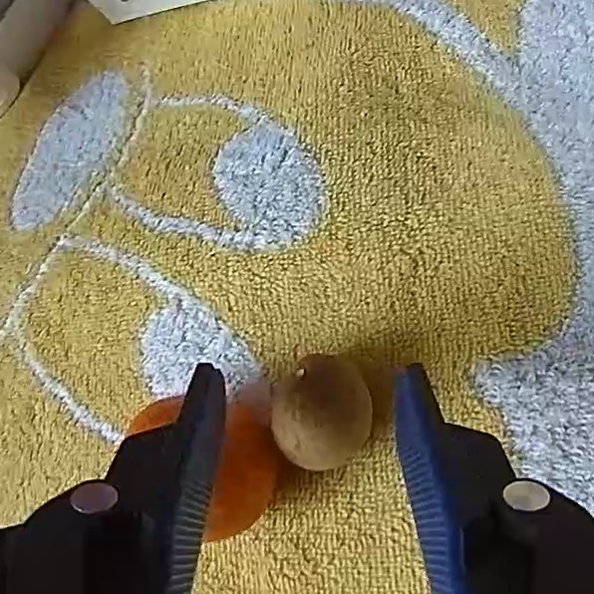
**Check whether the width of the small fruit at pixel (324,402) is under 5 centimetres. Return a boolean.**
True

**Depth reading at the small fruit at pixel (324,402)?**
14 centimetres

